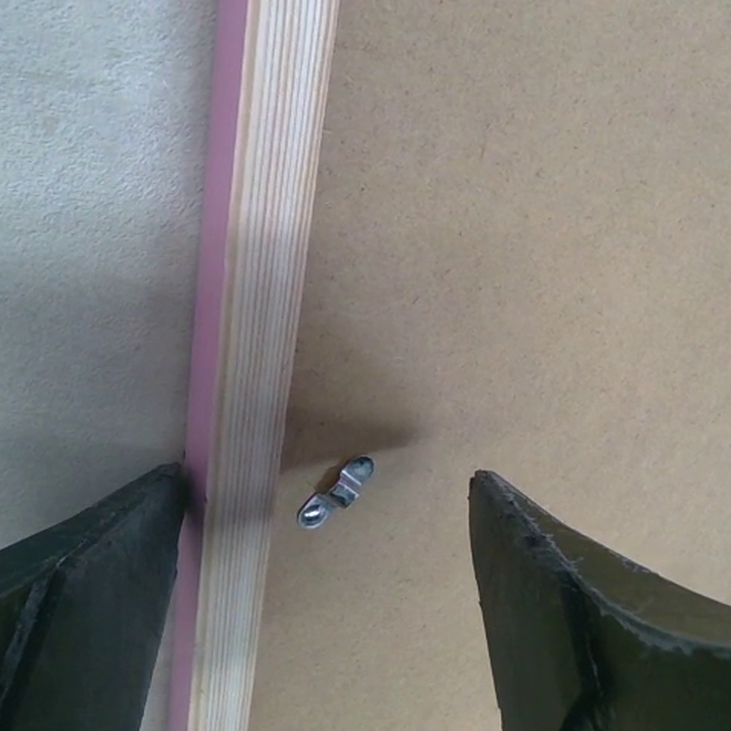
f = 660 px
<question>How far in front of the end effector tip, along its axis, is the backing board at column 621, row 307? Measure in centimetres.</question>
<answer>5.4</answer>
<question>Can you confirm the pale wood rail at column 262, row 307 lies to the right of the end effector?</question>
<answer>no</answer>
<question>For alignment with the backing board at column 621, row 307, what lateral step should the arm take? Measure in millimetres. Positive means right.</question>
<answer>80</answer>
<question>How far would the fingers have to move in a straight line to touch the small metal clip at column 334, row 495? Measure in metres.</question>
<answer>0.015</answer>
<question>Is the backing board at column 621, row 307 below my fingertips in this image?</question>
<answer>no</answer>
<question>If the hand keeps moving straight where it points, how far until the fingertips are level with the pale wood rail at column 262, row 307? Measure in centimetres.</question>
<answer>1.3</answer>
